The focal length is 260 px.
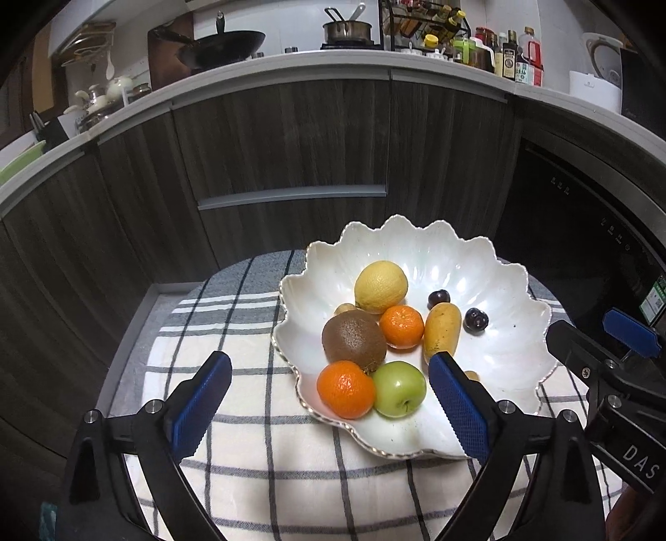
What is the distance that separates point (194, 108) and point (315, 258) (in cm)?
60.3

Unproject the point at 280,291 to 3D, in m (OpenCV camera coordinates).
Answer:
(-0.047, 0.008, 0.239)

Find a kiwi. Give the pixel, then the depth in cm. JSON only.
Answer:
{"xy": [354, 340], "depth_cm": 21.2}

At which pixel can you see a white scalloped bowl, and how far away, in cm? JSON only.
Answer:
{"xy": [479, 257], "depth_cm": 28.5}

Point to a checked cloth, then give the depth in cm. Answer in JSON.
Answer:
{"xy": [266, 458], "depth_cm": 18.3}

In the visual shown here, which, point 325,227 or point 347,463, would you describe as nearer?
point 347,463

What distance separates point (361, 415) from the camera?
0.581 ft

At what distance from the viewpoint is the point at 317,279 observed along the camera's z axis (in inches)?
11.13

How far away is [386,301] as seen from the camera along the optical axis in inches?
10.13

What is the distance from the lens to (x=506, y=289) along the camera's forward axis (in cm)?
25.4

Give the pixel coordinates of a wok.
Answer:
(233, 42)

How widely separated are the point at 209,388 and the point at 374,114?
2.214ft

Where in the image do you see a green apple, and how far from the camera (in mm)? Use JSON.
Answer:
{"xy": [399, 389], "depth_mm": 183}

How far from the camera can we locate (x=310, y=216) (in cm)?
75.5

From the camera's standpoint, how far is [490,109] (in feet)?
1.59

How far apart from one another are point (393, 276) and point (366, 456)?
180mm

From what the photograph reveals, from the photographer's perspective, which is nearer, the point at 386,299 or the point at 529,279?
the point at 386,299

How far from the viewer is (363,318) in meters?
0.23

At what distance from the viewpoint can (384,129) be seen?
571mm

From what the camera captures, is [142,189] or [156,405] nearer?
[156,405]

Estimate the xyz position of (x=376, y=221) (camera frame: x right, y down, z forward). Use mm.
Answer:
(143, -191, 767)

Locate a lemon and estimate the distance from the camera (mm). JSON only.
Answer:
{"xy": [380, 286], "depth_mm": 258}

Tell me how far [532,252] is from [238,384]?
0.76 metres
